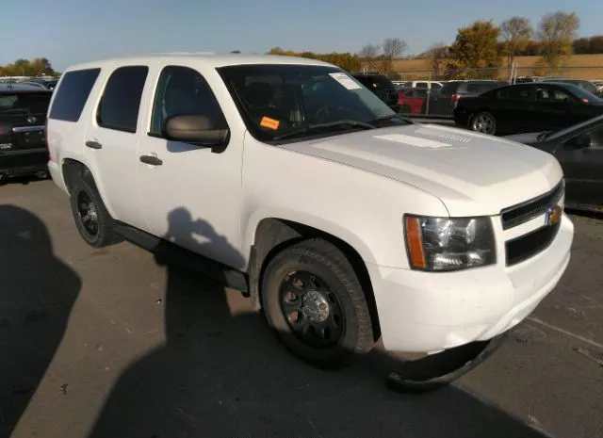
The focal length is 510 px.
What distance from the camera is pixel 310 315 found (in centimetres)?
321

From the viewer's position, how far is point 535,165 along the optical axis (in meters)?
3.07

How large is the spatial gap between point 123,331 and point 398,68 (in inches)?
2187

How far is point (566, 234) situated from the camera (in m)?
3.28

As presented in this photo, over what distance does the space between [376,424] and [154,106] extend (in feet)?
9.26

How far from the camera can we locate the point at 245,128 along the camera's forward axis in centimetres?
329

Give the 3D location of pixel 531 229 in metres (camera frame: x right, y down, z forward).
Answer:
(1.26, 0.06, 2.79)

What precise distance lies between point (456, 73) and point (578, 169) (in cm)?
3383

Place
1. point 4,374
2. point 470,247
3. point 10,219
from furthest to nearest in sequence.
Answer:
point 10,219 > point 4,374 > point 470,247

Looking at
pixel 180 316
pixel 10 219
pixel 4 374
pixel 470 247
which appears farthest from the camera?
pixel 10 219

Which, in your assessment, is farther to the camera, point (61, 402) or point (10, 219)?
point (10, 219)

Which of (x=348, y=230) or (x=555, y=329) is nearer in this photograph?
(x=348, y=230)

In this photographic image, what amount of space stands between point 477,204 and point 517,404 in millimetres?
1236

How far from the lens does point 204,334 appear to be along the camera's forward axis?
12.2 ft

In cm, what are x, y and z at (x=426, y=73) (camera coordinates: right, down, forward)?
(1094, -1272, 4491)

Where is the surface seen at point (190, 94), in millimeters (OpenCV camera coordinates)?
(-813, -913, 3762)

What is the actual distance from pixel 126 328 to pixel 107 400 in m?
0.91

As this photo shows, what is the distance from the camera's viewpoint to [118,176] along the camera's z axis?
4398mm

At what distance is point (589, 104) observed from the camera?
11914 millimetres

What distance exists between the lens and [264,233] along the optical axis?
3.30m

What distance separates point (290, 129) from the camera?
344 cm

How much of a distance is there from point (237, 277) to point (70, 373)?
1.22 metres

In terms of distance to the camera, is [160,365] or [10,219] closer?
[160,365]
